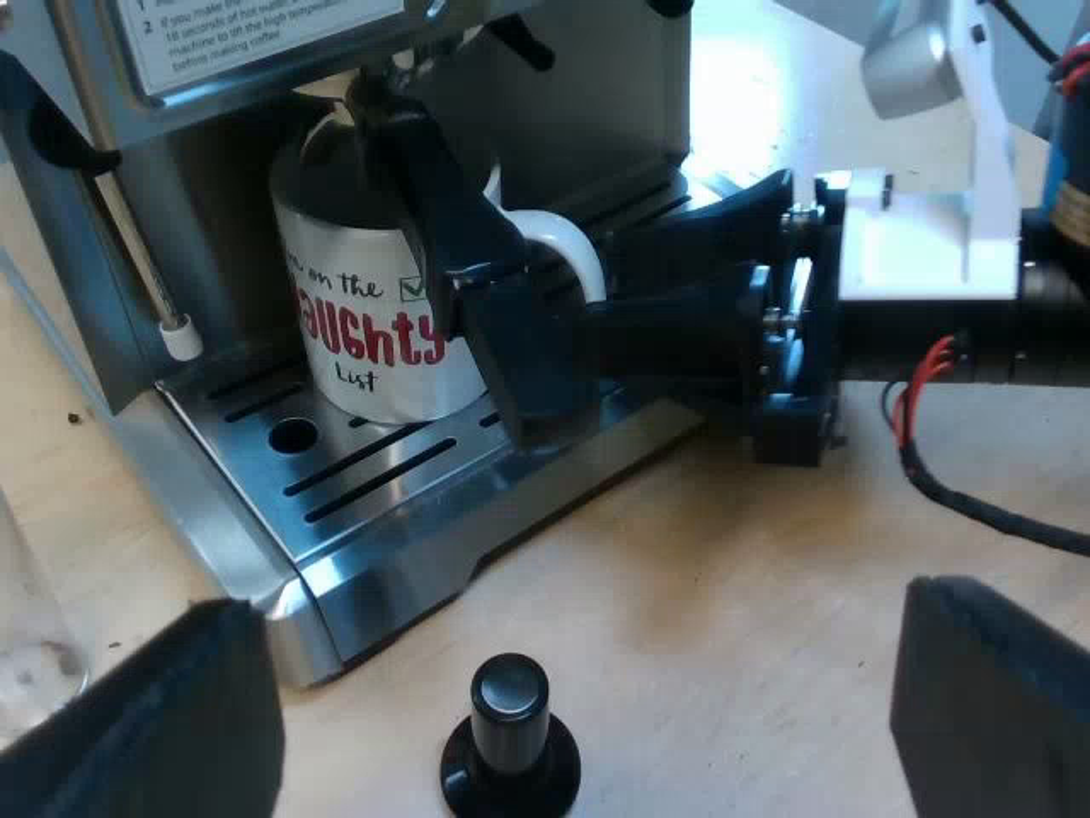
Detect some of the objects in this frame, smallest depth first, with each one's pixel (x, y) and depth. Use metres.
- silver espresso machine: [142, 138], 0.235 m
- black coffee tamper: [511, 757], 0.334 m
- clear glass: [41, 667], 0.364 m
- white mug: [373, 346], 0.375 m

